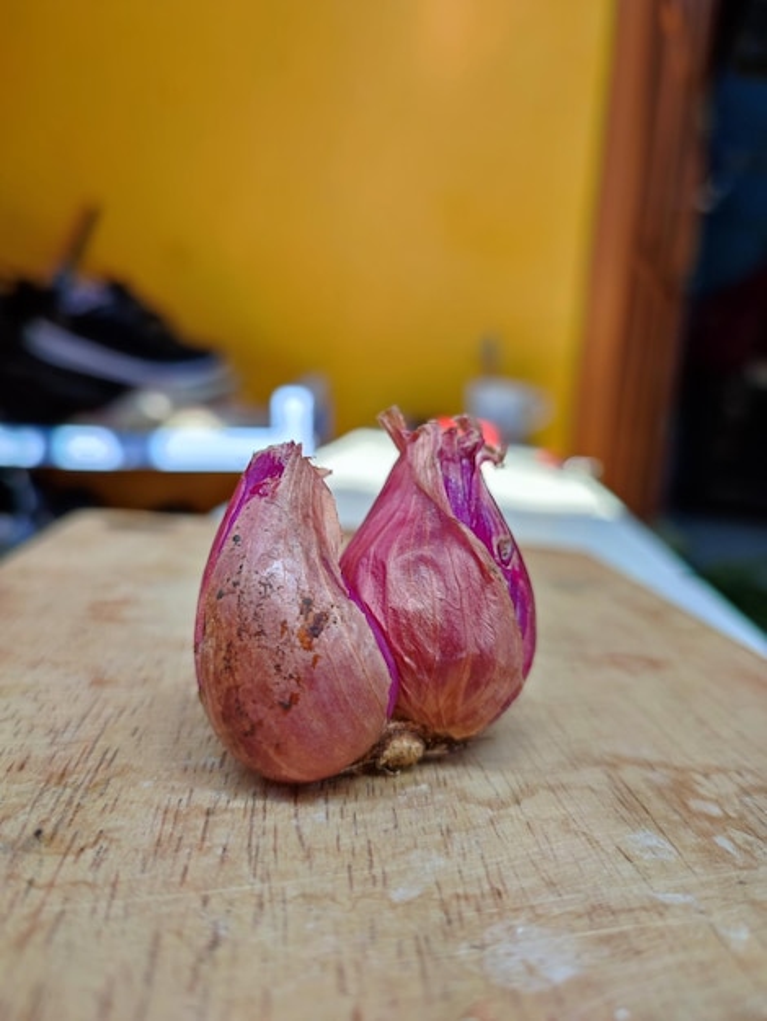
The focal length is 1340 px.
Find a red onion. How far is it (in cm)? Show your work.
Location: (361, 612)
Edge pixels: (221, 739), (498, 459)
Apparent size = sqrt((498 - 221)^2 + (739 - 459)^2) = 394 px
Real size ≈ 4.5 cm
Depth = focal length * real size / apparent size = 1340 * 4.5 / 394 = 15.3 cm
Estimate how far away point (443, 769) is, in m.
0.16
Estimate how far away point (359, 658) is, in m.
0.15
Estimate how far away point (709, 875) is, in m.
0.14
